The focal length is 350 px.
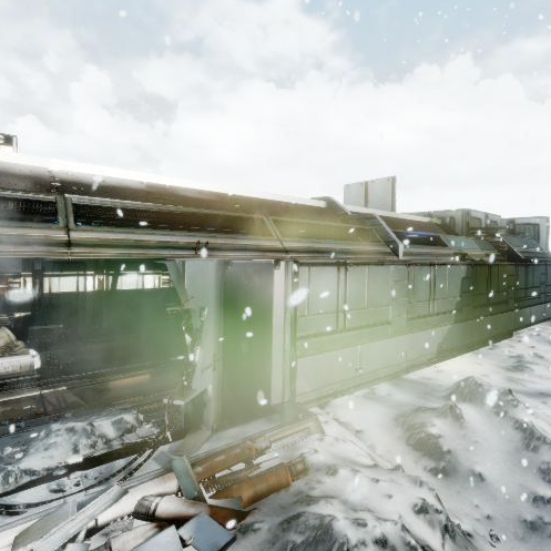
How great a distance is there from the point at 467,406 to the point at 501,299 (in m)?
7.37

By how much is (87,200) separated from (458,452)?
23.4 feet

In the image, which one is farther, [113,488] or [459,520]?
[459,520]

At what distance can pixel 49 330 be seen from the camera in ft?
36.0

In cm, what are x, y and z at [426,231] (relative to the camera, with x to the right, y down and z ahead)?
(587, -173, 1317)

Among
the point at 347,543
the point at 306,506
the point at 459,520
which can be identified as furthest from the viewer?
the point at 459,520

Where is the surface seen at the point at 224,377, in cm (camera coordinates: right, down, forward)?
(-82, 169, 614)

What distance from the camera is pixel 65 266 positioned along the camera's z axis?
1203 centimetres

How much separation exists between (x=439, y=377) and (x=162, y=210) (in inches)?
301

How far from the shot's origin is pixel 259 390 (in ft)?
21.6

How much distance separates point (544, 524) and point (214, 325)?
17.3 feet

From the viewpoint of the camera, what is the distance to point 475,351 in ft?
36.4

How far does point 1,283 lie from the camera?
11224mm

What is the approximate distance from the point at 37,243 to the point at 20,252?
0.75 feet

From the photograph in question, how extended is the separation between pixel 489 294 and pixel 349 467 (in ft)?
31.0

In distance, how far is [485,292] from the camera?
37.6ft

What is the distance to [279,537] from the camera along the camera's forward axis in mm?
3872

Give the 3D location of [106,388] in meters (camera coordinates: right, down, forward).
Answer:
(-3.89, 2.62, 8.89)

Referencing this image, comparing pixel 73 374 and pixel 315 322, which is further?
pixel 73 374

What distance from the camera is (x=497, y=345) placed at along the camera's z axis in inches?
469

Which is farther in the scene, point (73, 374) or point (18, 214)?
point (73, 374)

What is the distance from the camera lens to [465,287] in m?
10.6

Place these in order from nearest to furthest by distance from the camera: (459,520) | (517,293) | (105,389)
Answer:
(459,520) → (105,389) → (517,293)
